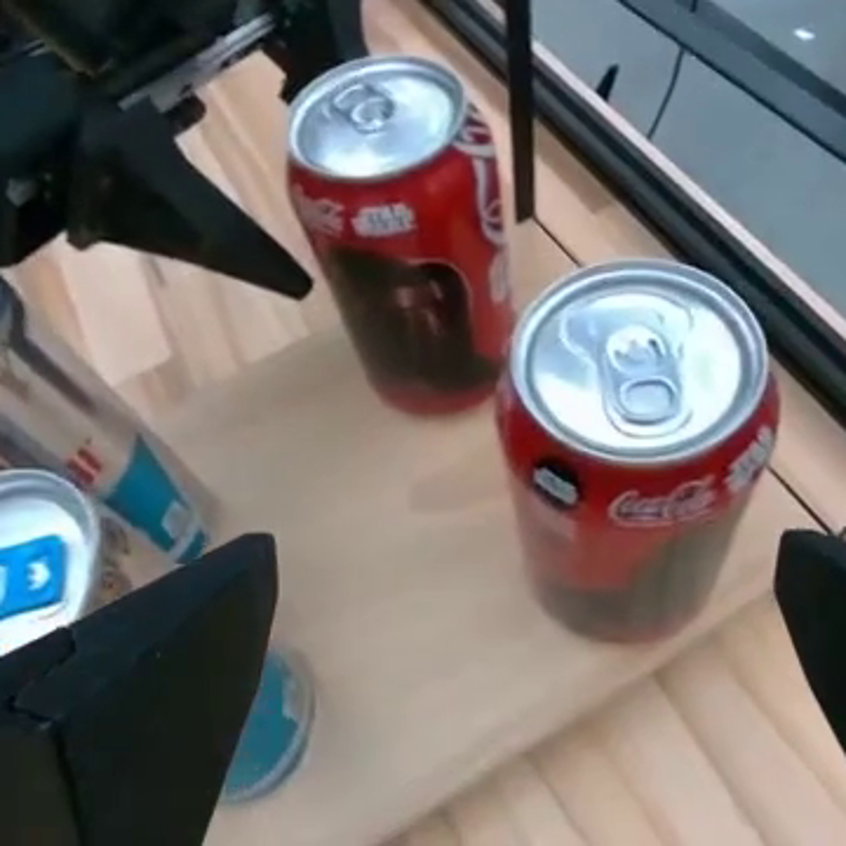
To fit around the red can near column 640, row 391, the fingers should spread 6.0 centimeters.
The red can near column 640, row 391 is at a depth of 16.2 centimeters.
